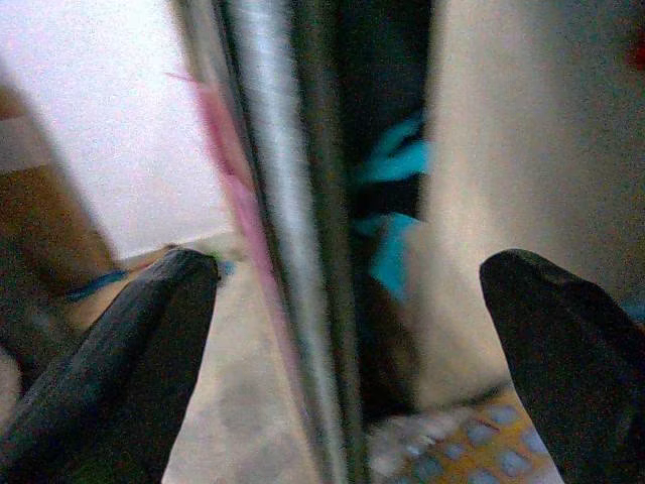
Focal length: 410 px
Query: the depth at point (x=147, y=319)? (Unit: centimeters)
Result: 6.8 cm
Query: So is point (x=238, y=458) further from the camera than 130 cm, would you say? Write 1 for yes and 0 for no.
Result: 0
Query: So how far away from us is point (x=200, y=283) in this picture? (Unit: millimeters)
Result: 88 mm
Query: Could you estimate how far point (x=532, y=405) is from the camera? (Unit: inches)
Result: 3.3 in
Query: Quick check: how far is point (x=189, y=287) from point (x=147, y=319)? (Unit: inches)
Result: 0.6 in
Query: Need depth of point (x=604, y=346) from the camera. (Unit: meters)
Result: 0.064 m
